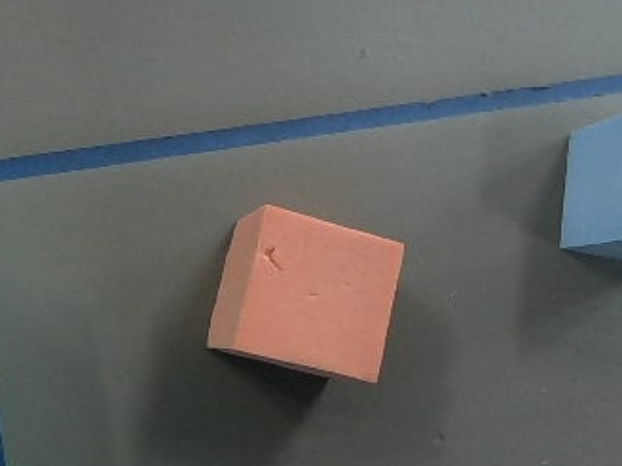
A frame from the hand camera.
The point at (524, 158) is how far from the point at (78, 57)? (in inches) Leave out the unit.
9.0

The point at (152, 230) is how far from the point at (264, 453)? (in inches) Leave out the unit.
4.6

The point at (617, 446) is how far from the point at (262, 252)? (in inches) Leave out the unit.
8.9

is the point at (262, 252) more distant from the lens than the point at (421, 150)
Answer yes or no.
No

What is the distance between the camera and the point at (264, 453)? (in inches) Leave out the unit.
16.1

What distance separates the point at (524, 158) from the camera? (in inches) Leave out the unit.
18.3

